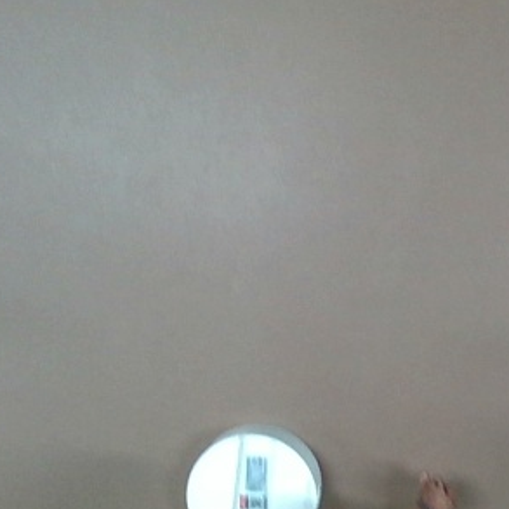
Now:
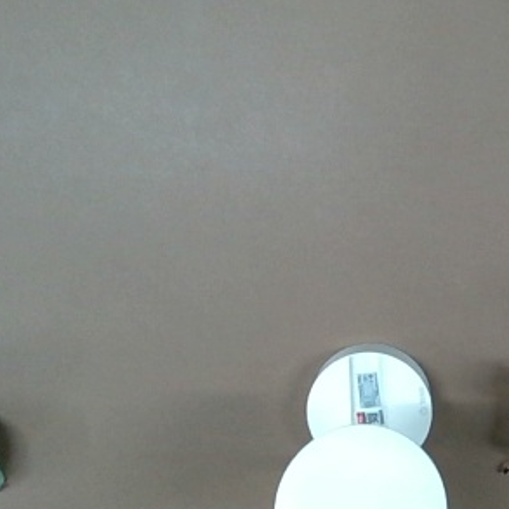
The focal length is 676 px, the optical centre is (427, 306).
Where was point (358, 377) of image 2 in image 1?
[247, 459]
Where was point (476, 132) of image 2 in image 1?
[405, 232]
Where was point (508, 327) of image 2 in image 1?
[409, 430]
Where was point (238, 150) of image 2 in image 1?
[164, 212]
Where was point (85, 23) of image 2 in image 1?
[33, 65]
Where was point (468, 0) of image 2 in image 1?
[415, 105]
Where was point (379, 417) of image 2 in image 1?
[262, 503]
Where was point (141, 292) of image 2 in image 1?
[40, 337]
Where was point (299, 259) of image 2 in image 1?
[208, 329]
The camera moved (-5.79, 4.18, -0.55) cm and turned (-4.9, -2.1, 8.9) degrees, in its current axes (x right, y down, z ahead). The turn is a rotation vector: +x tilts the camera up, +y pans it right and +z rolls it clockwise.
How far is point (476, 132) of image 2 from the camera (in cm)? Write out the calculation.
Same point in image 1: (405, 232)
Lens distortion: small
With the camera's turn undone = (405, 232) rotated by (4.9, 2.1, -8.9) degrees = (414, 176)
Parallax in x = 414 − 476 = -62 px
Pixels from centre = 414 − 427 = -13 px
Depth = (focal length × move right − pixels from centre × move ahead) / parallax = (676 × (-5.79) − (-13) × (-0.55)) / (-62) = (-3914.04 − 7.15) / (-62) = -3921.19 / (-62) = 63.2 cm
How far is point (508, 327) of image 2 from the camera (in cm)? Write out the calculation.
Same point in image 1: (409, 430)
Lens distortion: small
With the camera's turn undone = (409, 430) rotated by (4.9, 2.1, -8.9) degrees = (448, 371)
Parallax in x = 448 − 508 = -60 px
Pixels from centre = 448 − 427 = 21 px
Depth = (focal length × move right − pixels from centre × move ahead) / parallax = (676 × (-5.79) − 21 × (-0.55)) / (-60) = (-3914.04 − (-11.55)) / (-60) = -3902.49 / (-60) = 65.0 cm
